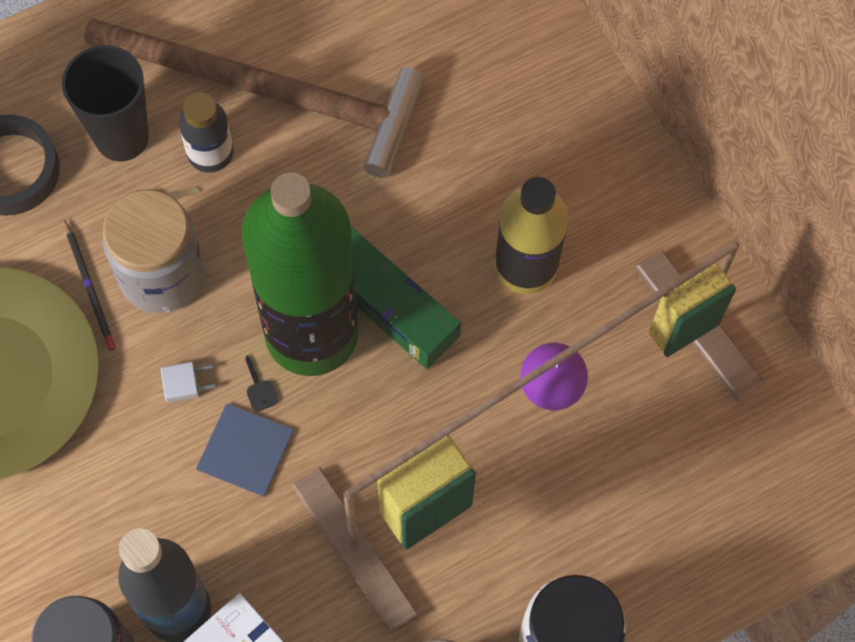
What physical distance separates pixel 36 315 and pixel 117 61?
0.247 m

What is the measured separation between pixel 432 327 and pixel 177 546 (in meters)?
0.326

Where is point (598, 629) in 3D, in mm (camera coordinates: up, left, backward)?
(-252, -140, -1410)

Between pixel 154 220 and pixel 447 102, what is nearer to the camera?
pixel 154 220

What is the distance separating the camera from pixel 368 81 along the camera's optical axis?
170.1cm

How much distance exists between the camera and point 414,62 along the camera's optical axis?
1709 millimetres

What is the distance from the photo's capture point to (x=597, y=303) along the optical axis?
1.621 m

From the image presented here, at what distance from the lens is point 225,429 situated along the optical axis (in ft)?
5.146

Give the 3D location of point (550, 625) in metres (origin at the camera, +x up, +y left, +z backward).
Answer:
(-0.249, -0.101, -1.411)

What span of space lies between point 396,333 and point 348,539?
0.194m

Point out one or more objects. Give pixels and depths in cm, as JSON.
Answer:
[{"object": "cup", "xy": [108, 92], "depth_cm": 164.5}, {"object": "key", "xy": [260, 390], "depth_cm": 158.3}]

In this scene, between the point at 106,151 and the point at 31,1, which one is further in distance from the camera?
the point at 31,1

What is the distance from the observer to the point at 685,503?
1554 millimetres

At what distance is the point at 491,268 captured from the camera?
1.632m

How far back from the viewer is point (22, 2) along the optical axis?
8.431ft

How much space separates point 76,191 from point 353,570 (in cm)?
46.0

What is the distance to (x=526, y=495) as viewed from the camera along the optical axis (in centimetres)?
155.5
